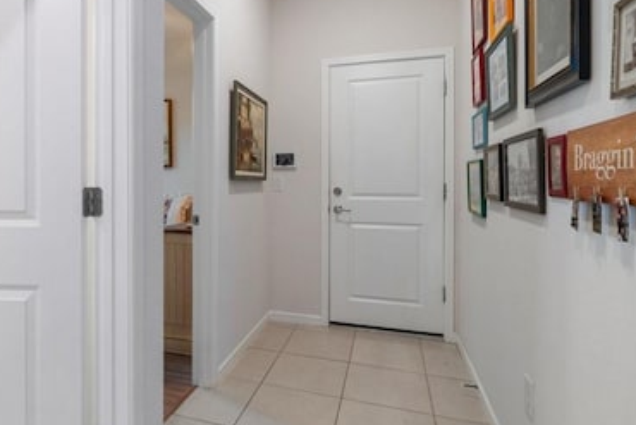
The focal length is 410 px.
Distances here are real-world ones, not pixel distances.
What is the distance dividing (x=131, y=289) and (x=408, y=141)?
249 cm

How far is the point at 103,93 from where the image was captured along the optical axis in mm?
1046

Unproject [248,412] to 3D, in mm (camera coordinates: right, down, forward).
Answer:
(-367, 963, 2069)

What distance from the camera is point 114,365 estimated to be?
1120 mm

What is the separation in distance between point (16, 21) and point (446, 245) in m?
2.91

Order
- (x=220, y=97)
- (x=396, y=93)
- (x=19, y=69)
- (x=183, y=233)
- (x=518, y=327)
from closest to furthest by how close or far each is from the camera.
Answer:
1. (x=19, y=69)
2. (x=518, y=327)
3. (x=220, y=97)
4. (x=183, y=233)
5. (x=396, y=93)

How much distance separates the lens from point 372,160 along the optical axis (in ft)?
10.6

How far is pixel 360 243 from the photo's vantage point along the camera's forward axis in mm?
3314

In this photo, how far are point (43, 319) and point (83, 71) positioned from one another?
2.38 ft

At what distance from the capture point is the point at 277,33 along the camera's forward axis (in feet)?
10.5

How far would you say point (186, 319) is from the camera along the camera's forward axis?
2711 mm

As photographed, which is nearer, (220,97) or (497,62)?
(497,62)

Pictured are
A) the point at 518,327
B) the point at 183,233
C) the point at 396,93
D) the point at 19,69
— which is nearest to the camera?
the point at 19,69

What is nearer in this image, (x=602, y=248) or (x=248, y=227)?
(x=602, y=248)

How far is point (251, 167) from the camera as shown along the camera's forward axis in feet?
9.05

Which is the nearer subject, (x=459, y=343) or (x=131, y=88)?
(x=131, y=88)

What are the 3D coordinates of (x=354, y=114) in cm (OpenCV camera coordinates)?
(24, -77, 321)

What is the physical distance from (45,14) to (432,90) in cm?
265

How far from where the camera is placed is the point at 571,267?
4.16ft

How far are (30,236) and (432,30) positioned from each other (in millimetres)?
2933

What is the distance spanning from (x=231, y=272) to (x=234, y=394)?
67cm

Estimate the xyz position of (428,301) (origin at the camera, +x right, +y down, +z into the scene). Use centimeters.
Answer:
(74, 62, 327)

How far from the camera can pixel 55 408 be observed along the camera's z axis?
111 cm
